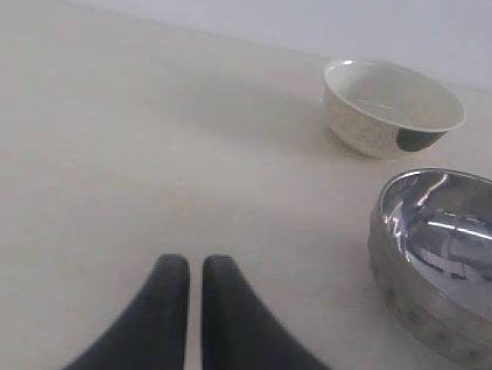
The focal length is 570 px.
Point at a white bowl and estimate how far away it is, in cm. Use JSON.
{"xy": [399, 106], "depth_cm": 53.9}
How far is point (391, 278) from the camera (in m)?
0.318
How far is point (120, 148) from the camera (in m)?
0.448
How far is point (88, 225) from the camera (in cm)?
37.4
